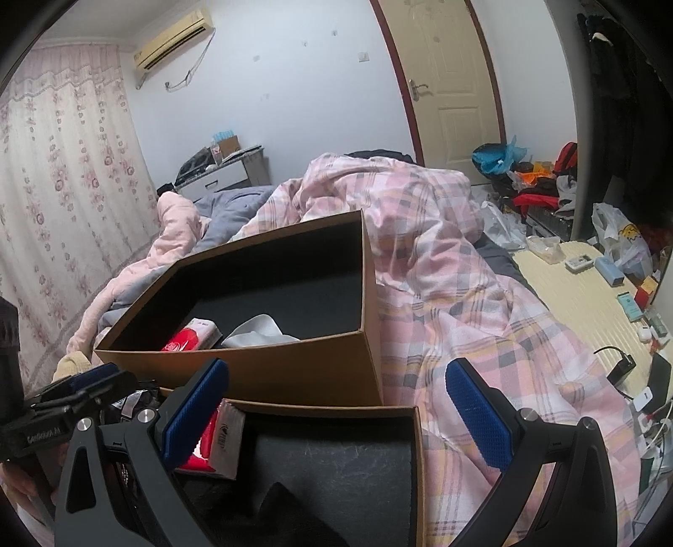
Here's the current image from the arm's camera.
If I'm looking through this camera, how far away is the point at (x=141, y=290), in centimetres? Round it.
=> 44cm
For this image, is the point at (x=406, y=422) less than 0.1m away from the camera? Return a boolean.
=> False
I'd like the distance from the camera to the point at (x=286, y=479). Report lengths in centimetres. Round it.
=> 13cm
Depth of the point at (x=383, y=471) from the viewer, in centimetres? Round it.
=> 13cm
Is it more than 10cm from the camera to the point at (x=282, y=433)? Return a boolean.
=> True
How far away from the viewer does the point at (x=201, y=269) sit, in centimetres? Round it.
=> 38cm
